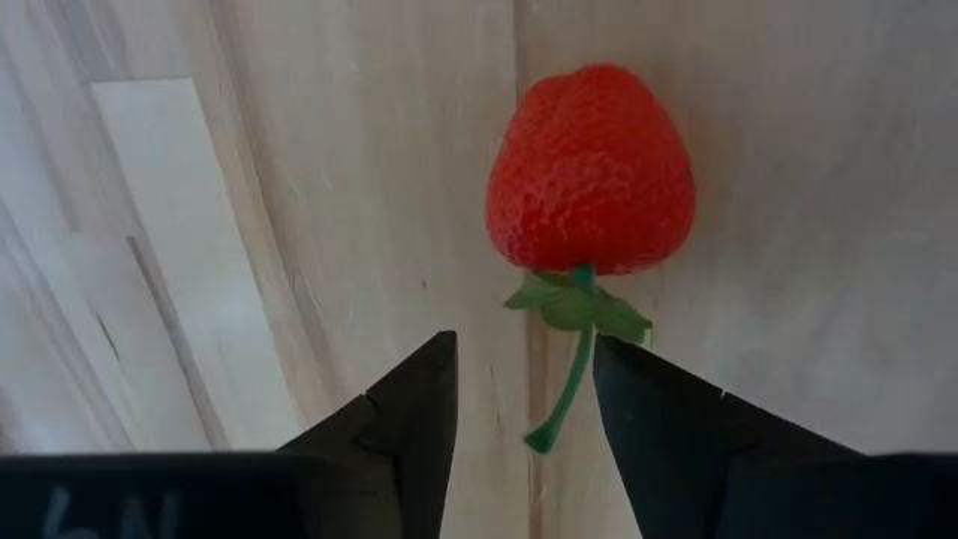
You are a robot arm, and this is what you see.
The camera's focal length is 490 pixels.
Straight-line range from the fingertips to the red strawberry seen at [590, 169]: 46 mm.
